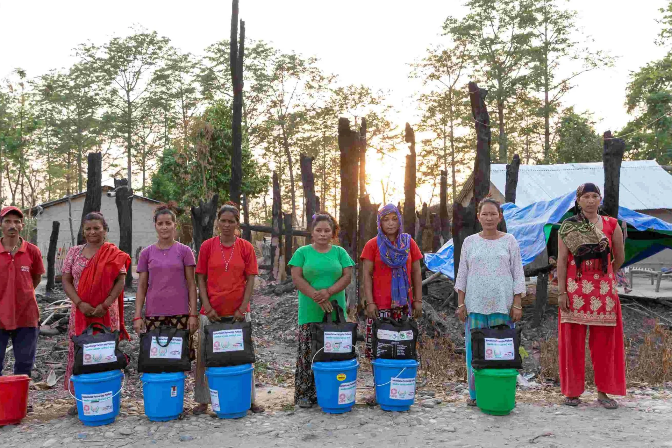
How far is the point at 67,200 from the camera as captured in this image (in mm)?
27433

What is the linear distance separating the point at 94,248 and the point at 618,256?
4211 mm

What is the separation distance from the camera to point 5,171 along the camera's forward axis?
108 ft

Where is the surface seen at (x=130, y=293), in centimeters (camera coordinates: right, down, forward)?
(-411, 139, 1202)

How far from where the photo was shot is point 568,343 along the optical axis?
196 inches

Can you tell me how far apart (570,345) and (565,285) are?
1.56 ft

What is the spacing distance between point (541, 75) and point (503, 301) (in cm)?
2703

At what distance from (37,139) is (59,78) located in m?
4.18

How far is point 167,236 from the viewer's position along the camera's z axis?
4.71 m

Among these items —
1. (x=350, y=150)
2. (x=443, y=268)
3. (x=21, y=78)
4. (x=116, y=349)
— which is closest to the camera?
(x=116, y=349)

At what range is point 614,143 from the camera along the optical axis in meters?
8.60

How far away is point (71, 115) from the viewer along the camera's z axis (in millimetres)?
34282

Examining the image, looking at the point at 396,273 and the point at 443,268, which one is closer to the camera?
the point at 396,273

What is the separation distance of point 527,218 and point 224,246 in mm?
7237

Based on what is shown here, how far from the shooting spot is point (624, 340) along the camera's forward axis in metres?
8.89

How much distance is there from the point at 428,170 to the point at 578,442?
2917 cm

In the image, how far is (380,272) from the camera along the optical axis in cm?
503

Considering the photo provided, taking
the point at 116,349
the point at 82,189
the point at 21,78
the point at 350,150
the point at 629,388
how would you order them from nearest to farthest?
the point at 116,349 → the point at 629,388 → the point at 350,150 → the point at 21,78 → the point at 82,189

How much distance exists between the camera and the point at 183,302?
475cm

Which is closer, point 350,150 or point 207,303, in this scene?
point 207,303

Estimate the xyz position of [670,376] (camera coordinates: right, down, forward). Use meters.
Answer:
(3.37, 1.54, 6.25)

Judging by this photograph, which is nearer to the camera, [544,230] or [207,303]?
[207,303]

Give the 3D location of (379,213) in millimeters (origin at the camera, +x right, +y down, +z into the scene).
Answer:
(361, -84, 5141)
